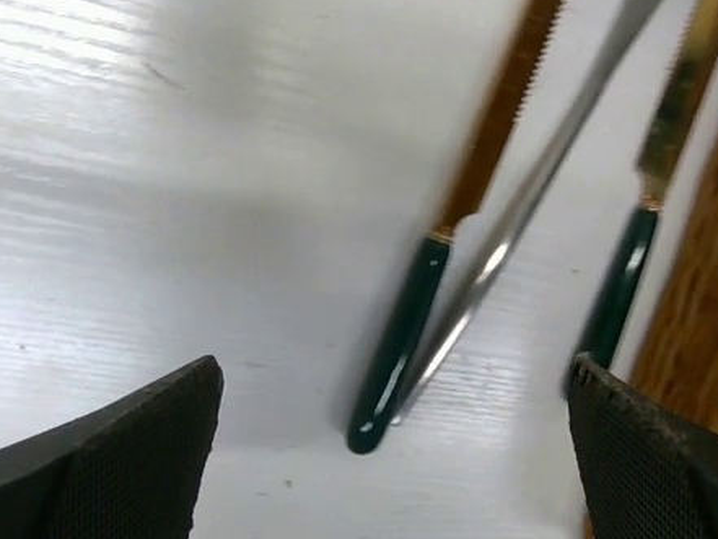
The point at (603, 38) has a depth from the camera of 8.2 in.
Measured from the camera, the point at (401, 163) is 8.1 in away.
From the point at (91, 456) to the point at (355, 92) it is 5.3 in.
Of the point at (673, 295) and the point at (91, 456), the one sitting further away is the point at (673, 295).
